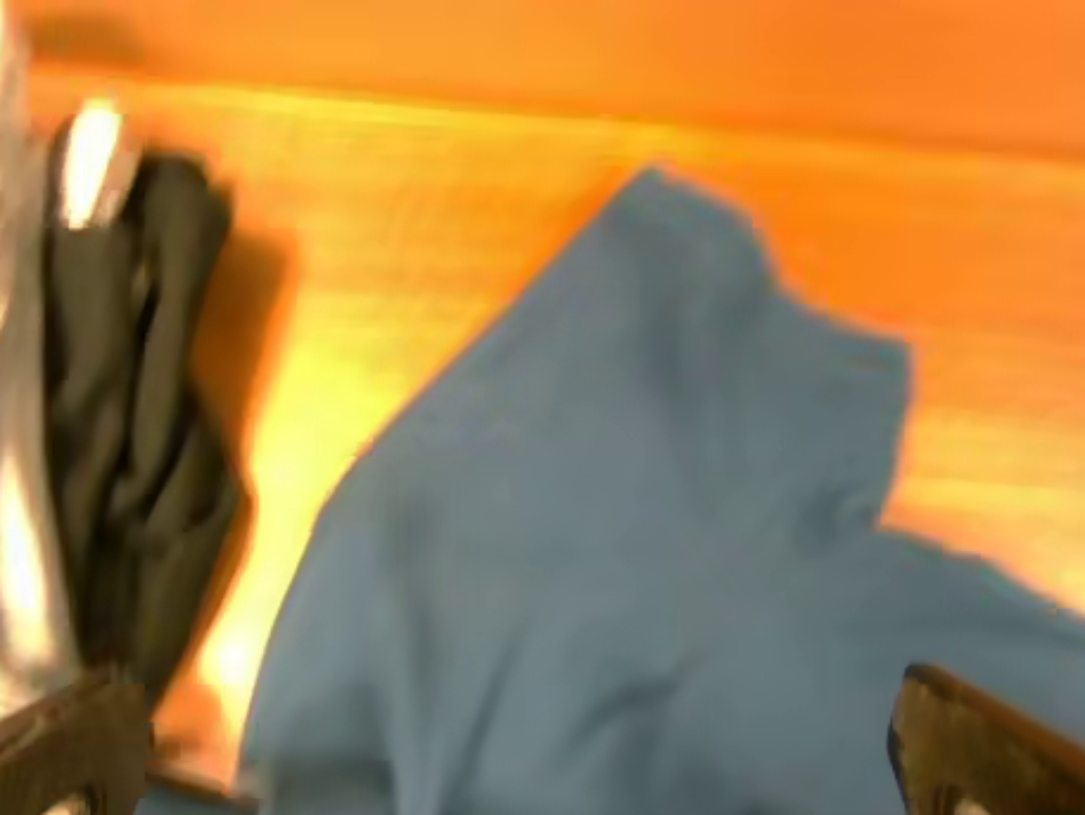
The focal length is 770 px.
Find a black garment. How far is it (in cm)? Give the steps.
Position in the image: (141, 476)
Edges: (133, 187), (151, 692)
Apparent span = √((151 − 133)² + (692 − 187)²) = 505 px
Actual span ≈ 19.2 cm
Depth = focal length × actual span / apparent span = 770 × 19.2 / 505 = 29.3 cm
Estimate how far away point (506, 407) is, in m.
0.319
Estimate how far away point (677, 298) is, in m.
0.337
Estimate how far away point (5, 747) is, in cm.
7.1
